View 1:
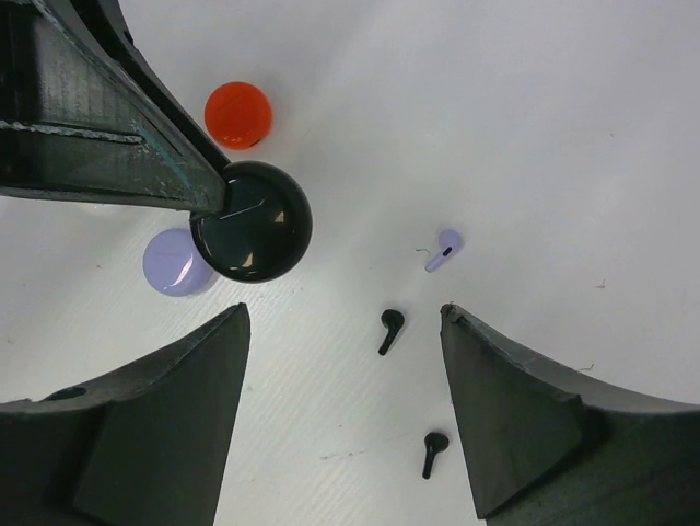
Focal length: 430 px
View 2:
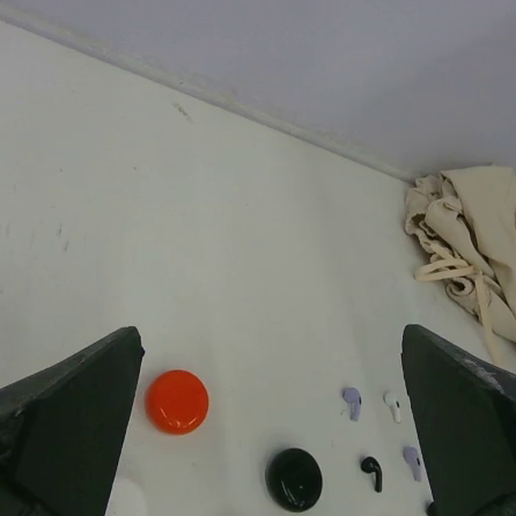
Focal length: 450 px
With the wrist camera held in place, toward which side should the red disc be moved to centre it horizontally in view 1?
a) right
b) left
a
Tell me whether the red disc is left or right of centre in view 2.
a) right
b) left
b
